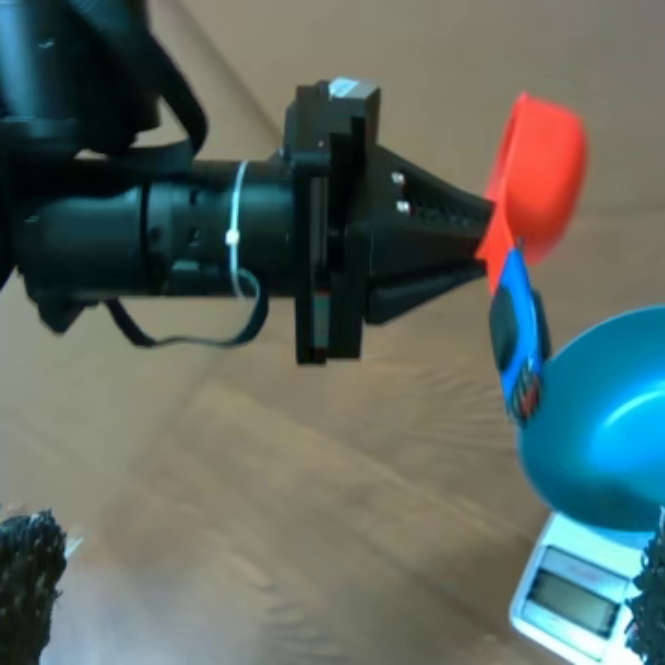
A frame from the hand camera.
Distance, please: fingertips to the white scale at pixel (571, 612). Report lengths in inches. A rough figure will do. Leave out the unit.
15
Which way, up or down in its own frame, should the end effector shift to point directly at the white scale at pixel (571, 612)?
down
